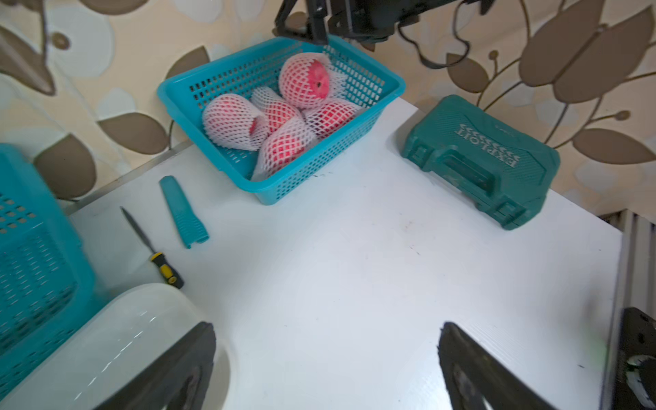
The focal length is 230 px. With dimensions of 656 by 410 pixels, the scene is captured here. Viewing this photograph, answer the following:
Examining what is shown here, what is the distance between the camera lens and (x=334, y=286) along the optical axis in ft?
1.077

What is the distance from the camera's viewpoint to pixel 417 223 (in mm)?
394

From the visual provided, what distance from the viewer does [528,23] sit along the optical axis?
1.332ft

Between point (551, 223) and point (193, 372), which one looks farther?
point (551, 223)

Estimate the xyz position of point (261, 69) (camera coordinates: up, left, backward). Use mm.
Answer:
(246, 128, -447)

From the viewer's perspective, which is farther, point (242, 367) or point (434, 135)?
point (434, 135)

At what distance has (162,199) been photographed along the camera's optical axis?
371 mm

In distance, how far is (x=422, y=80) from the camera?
57.8 centimetres

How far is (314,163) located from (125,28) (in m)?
0.304

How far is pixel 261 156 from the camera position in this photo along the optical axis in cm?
35.9

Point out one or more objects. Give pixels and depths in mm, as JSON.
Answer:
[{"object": "screwdriver", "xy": [149, 241], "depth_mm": 334}, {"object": "white tub", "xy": [124, 337], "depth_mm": 264}]

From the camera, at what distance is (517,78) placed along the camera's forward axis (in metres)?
0.458

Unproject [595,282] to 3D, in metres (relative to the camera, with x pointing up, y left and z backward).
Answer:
(-0.118, -0.433, -0.369)

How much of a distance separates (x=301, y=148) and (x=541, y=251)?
1.420 feet

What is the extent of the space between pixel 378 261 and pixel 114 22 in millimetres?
471

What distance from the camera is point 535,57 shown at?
42.5 cm

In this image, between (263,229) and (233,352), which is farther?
(263,229)

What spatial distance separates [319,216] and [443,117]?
0.312 meters
